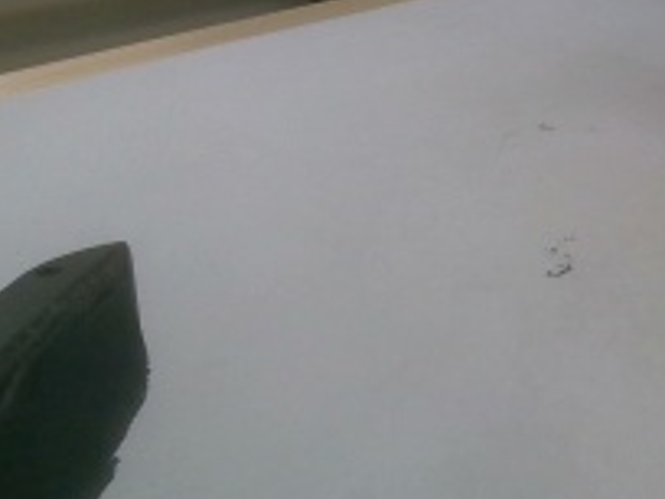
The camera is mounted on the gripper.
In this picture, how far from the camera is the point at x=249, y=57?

The estimated depth of the point at x=249, y=57 from the camera is 0.455 metres.

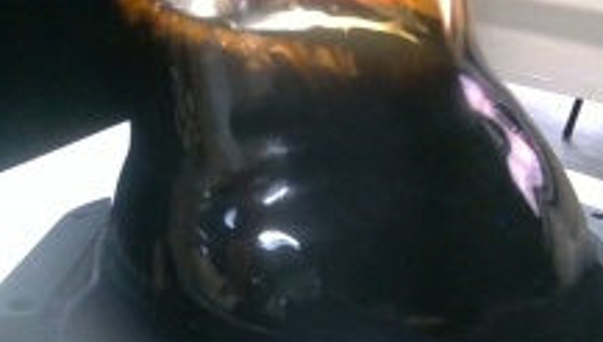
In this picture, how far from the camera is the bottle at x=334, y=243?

The estimated depth of the bottle at x=334, y=243 from the camera is 0.058 metres.

